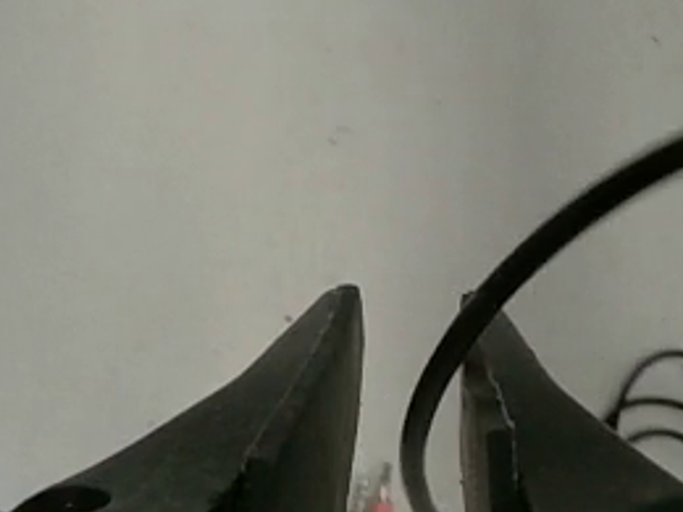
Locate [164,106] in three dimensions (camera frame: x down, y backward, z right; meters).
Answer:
(-0.063, -0.437, -0.073)

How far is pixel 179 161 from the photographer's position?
1.413 ft

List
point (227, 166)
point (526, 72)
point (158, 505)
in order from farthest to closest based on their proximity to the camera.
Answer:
point (526, 72) > point (227, 166) > point (158, 505)

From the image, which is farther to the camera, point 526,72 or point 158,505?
point 526,72

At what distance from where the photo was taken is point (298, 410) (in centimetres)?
10.5

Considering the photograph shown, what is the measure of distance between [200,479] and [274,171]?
1.165 ft

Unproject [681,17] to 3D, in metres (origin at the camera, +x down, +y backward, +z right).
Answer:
(-0.118, -0.488, 0.168)

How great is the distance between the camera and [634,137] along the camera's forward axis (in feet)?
1.518

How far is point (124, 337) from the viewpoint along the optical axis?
0.407 meters

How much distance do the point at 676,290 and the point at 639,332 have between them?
0.089 feet

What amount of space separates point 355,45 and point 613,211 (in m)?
0.136

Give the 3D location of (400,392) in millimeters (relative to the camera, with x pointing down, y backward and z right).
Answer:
(54, -415, 24)

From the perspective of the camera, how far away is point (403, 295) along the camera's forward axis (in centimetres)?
42.6

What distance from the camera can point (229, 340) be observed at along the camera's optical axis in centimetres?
41.2

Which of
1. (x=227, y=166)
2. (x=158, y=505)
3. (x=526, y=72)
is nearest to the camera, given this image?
(x=158, y=505)

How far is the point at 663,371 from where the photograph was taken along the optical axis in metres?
0.432

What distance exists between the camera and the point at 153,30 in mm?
446

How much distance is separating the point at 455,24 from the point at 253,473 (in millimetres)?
407

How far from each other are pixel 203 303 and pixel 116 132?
0.263 ft

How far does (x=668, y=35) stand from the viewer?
48.3 centimetres

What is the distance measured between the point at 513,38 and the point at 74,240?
214 mm
